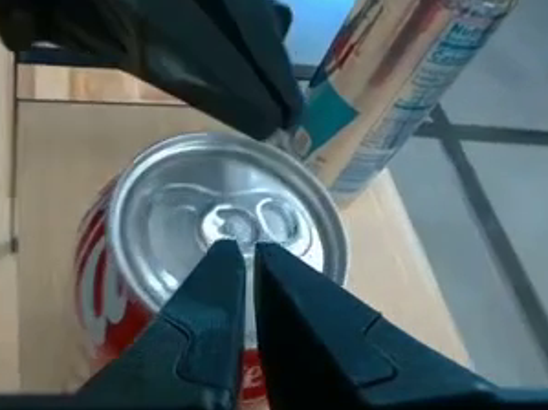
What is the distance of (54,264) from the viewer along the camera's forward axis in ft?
0.784

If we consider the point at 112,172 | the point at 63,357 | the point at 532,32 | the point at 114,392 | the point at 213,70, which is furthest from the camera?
the point at 532,32

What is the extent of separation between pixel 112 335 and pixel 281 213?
0.047 metres

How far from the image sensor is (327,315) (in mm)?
77

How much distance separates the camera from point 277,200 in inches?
5.54

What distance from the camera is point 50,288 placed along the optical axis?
0.234 meters

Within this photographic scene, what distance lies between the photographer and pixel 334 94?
0.262 meters

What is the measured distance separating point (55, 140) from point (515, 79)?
234.8cm

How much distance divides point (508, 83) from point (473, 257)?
89.7cm

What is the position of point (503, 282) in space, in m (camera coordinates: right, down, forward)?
(0.615, 0.209, 1.712)

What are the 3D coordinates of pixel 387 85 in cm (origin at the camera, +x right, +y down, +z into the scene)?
(4.6, -4.9, 24.8)

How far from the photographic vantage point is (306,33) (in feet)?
6.783

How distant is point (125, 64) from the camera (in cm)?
13.0

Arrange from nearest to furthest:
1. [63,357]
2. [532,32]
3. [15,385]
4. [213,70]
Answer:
[213,70]
[63,357]
[15,385]
[532,32]

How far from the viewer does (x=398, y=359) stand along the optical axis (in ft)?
0.219

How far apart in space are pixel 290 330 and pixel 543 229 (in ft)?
6.498

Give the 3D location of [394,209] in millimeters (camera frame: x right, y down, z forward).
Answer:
(63, 2, 325)

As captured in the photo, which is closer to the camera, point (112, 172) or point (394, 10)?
point (394, 10)

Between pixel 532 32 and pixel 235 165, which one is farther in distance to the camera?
pixel 532 32

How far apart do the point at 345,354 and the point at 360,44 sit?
0.198 m

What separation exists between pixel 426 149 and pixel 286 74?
1.883 meters

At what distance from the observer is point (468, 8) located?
21.8 cm

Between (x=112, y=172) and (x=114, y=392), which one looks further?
(x=112, y=172)
